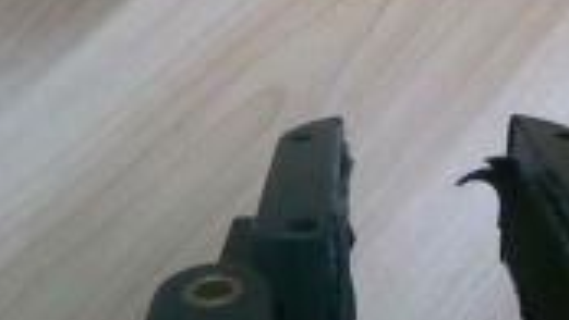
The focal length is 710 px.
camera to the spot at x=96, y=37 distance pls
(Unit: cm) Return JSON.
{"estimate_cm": 17.5}
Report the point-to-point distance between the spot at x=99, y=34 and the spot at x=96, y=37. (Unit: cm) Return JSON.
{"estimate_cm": 0.1}
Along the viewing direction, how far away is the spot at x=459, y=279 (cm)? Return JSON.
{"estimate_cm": 18.0}
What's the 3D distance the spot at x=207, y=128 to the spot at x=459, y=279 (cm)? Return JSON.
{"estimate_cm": 7.5}
